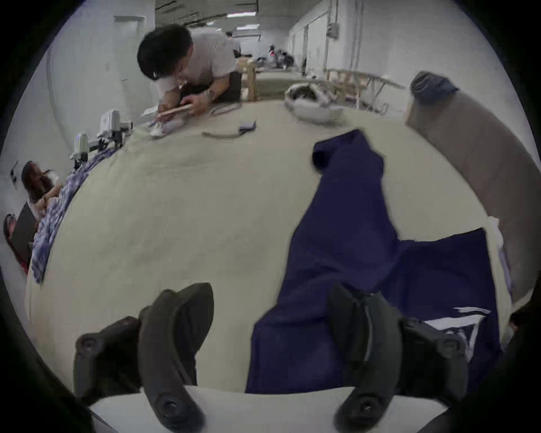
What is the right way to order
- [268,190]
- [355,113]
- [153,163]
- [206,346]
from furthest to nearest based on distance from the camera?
[355,113]
[153,163]
[268,190]
[206,346]

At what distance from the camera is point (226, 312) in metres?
0.142

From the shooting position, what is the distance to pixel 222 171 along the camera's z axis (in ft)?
0.905

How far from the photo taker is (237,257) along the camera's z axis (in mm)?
179

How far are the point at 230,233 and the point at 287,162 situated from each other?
6.92 inches

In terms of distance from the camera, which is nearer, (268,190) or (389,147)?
(268,190)

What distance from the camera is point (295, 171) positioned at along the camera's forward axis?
275mm

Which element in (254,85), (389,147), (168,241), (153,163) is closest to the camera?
(168,241)

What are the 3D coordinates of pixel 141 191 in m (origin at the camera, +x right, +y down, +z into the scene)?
(-0.262, -0.051, 0.253)

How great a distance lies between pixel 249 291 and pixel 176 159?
1.081 ft

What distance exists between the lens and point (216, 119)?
46.6 cm

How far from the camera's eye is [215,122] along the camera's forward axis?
1.448ft

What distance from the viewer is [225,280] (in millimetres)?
162

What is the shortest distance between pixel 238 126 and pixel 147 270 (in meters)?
0.392

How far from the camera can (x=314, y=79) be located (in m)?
1.293

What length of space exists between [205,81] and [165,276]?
36.75 inches

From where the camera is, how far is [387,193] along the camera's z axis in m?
0.246

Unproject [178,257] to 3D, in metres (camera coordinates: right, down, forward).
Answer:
(-0.116, 0.051, 0.177)

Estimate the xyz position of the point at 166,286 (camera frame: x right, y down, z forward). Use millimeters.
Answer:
(-124, 83, 153)

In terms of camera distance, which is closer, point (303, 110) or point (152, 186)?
point (152, 186)

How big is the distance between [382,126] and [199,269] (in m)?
0.785

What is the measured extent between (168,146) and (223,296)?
16.49 inches

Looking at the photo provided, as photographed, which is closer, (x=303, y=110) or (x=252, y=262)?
(x=252, y=262)
